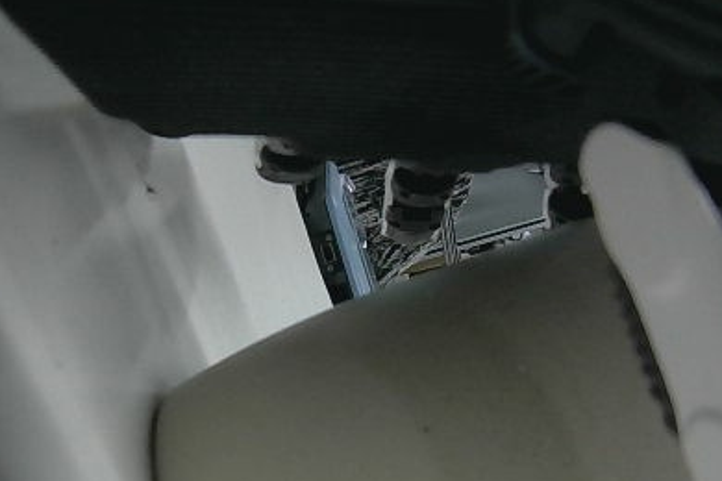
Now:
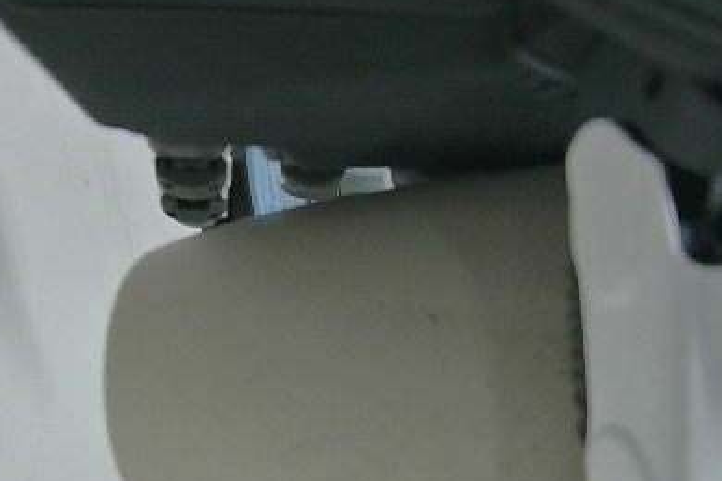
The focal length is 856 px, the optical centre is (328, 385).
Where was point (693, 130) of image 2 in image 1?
on the gripper
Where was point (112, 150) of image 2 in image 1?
hidden
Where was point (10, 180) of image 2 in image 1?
hidden
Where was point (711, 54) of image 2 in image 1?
on the gripper
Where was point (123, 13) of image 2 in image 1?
on the gripper
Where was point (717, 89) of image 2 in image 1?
on the gripper
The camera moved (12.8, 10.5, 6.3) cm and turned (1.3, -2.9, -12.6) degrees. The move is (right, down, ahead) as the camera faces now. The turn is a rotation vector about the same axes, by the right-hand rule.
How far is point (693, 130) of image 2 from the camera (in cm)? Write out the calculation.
In image 1: it moves with the camera, so can't triangulate
Depth by eye ≈ 6.9 cm
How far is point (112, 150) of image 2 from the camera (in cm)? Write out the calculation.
In image 1: hidden, so can't triangulate
Depth by eye ≈ 41.5 cm
